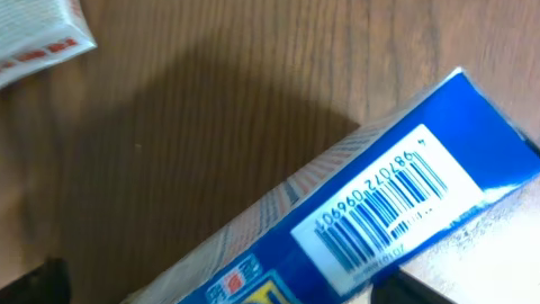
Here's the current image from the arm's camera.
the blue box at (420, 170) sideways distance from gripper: Right: 3.9 cm
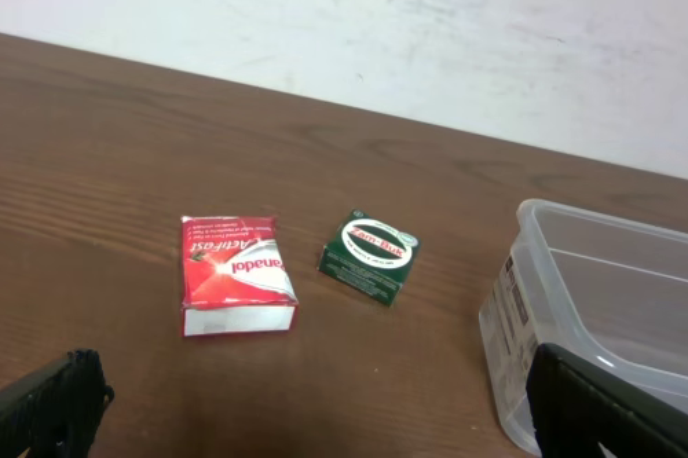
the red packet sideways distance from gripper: Left: 3.9 cm
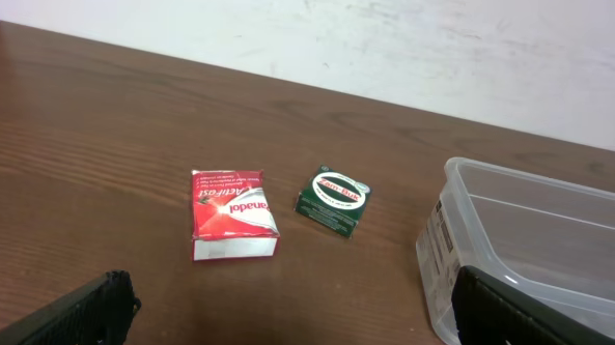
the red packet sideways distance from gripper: Left: 3.9 cm
